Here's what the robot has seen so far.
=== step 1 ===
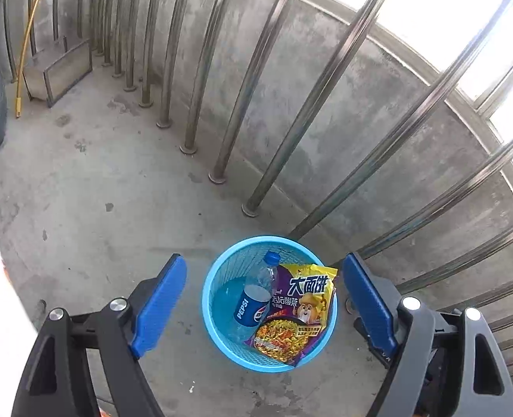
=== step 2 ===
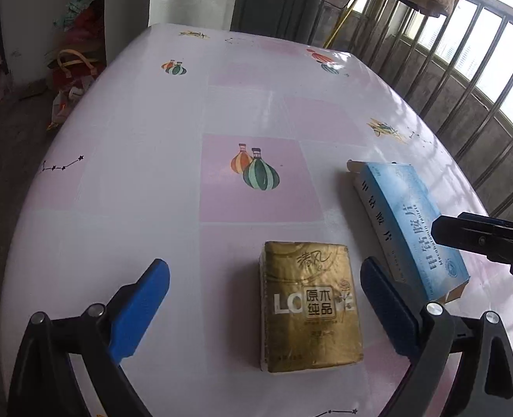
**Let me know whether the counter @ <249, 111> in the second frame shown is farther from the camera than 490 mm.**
nope

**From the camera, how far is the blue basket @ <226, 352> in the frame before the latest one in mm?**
326 mm, roughly.

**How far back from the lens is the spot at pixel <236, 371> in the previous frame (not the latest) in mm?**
Looks like 488 mm.

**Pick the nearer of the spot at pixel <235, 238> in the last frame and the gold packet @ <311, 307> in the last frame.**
It looks like the gold packet @ <311, 307> in the last frame is nearer.

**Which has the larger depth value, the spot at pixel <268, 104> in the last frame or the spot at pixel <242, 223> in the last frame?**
I'd go with the spot at pixel <268, 104> in the last frame.

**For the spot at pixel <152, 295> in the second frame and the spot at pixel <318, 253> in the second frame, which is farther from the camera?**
The spot at pixel <318, 253> in the second frame lies farther out.

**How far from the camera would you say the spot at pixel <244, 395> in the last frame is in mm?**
About 103 mm from the camera.

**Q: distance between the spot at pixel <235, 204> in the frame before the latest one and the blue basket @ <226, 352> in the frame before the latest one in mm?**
458 mm or so.

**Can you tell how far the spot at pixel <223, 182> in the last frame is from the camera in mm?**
Approximately 185 mm.

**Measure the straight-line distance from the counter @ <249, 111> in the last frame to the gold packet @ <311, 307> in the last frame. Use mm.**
Roughly 212 mm in a straight line.

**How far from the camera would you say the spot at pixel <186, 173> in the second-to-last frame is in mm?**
Around 716 mm.

